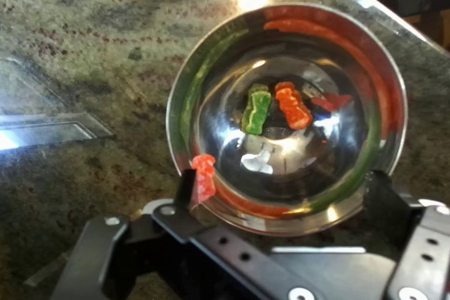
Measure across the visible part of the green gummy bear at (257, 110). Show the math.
Physical span ≈ 2.9 cm
Endpoints: (253, 134), (262, 91)
Apparent span = √((262 − 253)² + (134 − 91)²) = 44 px
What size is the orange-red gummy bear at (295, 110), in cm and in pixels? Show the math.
Physical span ≈ 2.9 cm
Endpoints: (284, 88), (304, 128)
Apparent span = √((304 − 284)² + (128 − 88)²) = 45 px
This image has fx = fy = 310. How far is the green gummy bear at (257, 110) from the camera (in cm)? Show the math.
Depth = focal length × physical span / apparent span = 310 × 2.9 / 44 = 20.4 cm
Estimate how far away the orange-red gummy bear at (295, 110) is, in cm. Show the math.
Depth = focal length × physical span / apparent span = 310 × 2.9 / 45 = 20.0 cm
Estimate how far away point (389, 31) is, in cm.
20.1
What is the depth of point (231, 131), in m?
0.210
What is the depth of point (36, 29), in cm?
25.2
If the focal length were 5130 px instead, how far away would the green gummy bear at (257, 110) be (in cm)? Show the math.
Depth = focal length × physical span / apparent span = 5130 × 2.9 / 44 = 338.1 cm
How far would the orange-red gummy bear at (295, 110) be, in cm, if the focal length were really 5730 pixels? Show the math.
Depth = focal length × physical span / apparent span = 5730 × 2.9 / 45 = 369.3 cm
